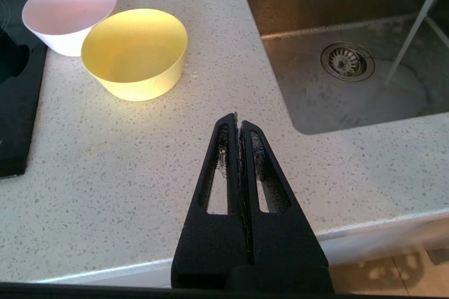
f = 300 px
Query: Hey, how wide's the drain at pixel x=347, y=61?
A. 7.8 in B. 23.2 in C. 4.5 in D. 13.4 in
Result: C
